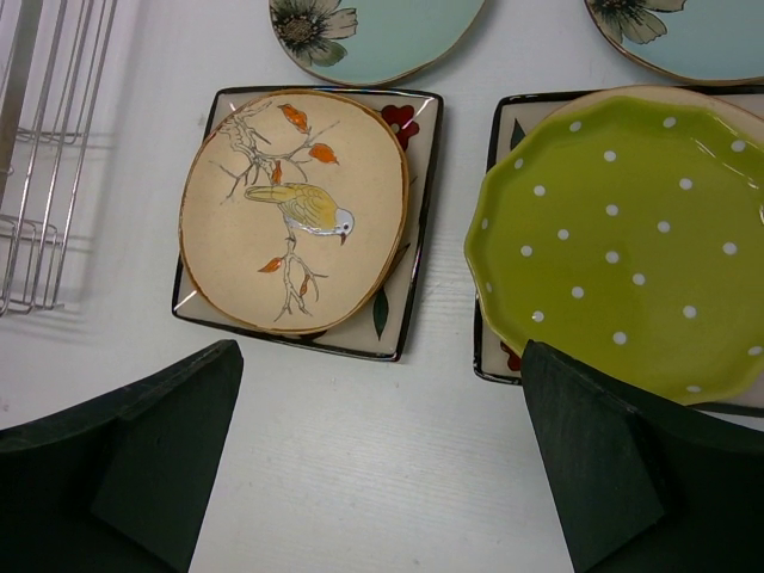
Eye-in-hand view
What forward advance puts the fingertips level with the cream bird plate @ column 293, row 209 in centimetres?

21.4 centimetres.

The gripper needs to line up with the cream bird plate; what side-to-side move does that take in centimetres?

Left: 7.0 centimetres.

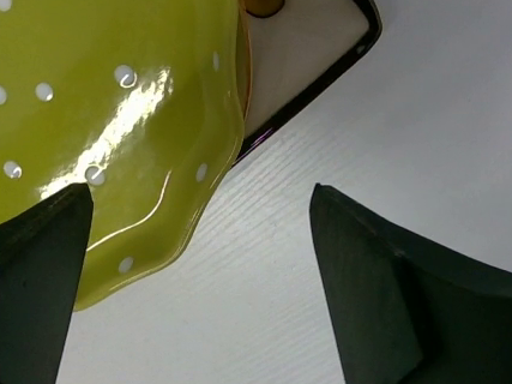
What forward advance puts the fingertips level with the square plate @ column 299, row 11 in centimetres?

7.3 centimetres.

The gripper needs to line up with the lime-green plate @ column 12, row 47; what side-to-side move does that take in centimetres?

Left: 7.1 centimetres.

